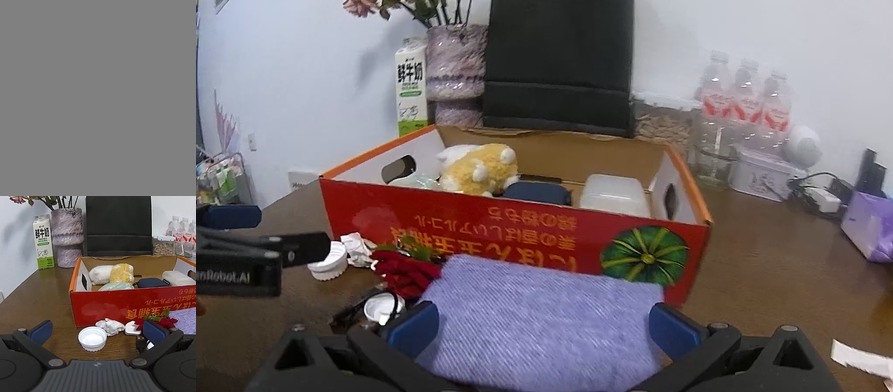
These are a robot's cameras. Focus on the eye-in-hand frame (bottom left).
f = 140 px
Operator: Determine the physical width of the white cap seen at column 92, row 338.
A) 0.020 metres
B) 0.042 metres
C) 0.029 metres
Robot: B)
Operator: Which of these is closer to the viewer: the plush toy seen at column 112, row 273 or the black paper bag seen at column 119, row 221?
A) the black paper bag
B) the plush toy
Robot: B)
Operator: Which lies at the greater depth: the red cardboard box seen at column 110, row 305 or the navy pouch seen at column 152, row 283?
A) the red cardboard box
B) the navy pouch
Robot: B)
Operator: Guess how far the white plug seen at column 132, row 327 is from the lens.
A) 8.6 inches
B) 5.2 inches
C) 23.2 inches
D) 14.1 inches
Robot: A)
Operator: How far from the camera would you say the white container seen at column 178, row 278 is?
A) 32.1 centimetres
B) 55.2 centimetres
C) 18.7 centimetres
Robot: A)
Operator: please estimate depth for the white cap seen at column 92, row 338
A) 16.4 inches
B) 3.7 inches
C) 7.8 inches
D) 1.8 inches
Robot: C)
